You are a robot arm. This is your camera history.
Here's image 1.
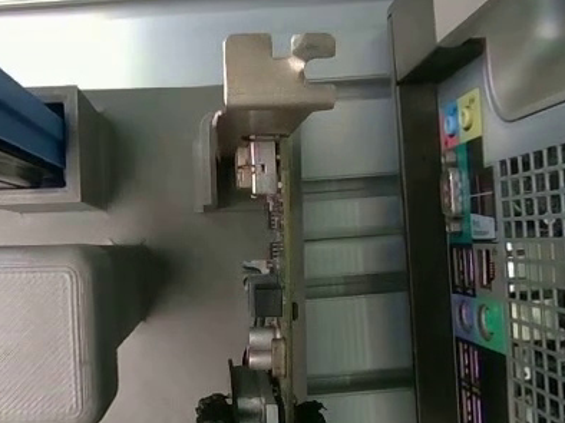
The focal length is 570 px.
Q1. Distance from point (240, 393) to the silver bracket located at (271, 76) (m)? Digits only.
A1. 0.082

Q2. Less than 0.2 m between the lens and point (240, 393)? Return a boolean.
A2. true

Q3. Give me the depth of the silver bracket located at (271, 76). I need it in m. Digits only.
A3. 0.117

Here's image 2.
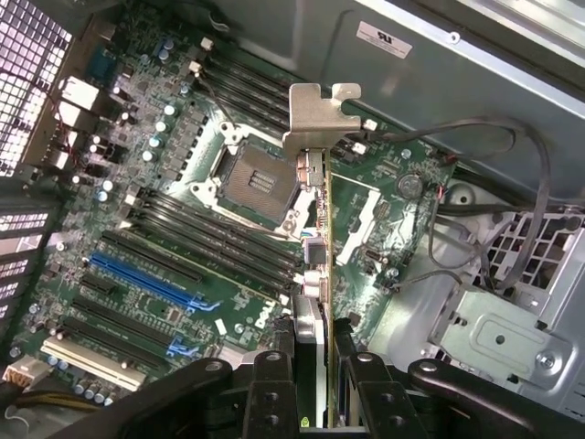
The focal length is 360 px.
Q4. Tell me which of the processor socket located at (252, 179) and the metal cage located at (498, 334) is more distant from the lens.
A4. processor socket

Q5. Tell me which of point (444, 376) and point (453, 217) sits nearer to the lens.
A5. point (444, 376)

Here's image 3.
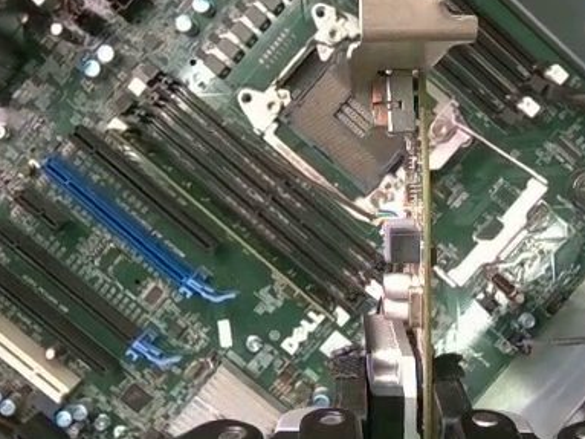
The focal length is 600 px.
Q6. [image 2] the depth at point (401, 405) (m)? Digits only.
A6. 0.080

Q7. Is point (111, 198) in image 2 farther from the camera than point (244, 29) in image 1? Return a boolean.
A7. true

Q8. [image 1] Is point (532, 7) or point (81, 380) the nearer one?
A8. point (81, 380)

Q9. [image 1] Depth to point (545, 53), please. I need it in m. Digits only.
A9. 0.172

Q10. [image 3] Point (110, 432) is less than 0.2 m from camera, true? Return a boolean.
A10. false

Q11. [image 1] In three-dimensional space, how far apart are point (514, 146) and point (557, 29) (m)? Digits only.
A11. 0.036

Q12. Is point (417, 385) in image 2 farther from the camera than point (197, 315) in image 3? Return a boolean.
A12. false

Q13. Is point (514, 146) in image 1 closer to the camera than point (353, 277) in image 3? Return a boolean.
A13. true

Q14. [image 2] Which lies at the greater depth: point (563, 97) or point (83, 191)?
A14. point (83, 191)

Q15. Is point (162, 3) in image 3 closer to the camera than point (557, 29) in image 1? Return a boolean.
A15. false

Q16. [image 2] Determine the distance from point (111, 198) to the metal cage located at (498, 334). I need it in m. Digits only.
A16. 0.309

